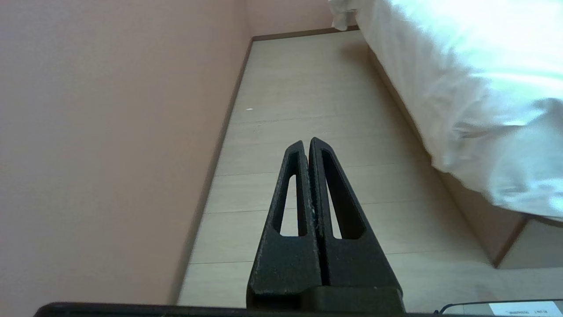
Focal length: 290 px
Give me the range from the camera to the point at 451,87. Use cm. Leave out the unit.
55.3

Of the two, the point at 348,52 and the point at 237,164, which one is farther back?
point at 348,52

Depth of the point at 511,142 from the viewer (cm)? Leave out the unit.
47.7

